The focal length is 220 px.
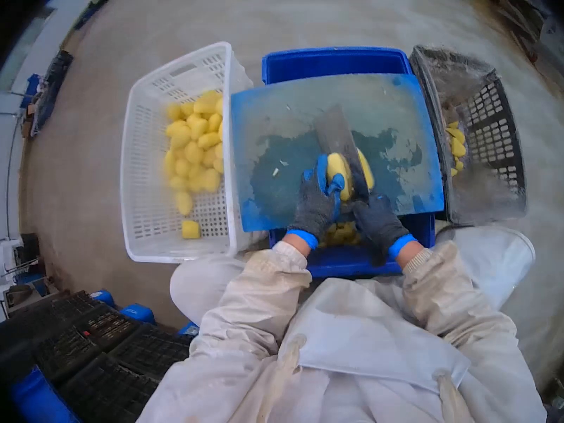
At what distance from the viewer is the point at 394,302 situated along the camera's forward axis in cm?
36.1

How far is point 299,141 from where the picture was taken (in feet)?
1.49

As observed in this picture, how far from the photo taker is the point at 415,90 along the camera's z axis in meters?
0.40

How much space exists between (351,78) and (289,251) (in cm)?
41.3

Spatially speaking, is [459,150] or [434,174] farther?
[459,150]

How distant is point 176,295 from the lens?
1.244 ft

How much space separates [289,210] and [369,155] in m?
0.21

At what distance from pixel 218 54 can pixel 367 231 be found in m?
0.63

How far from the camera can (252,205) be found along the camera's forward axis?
1.561ft

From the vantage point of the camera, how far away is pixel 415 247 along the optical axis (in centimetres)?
28.6

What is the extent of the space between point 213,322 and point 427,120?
588 millimetres

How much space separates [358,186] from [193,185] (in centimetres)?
66.2

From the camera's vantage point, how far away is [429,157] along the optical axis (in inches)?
15.69

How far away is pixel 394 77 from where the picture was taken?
0.41 meters

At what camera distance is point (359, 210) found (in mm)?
347

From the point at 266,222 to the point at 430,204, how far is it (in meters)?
0.37

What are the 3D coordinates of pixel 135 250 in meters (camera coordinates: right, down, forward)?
(-0.478, 0.118, 0.580)

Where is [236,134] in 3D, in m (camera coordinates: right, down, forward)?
(-0.109, -0.181, 0.480)

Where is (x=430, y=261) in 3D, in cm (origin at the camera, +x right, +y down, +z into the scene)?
(20.6, 6.7, 24.4)
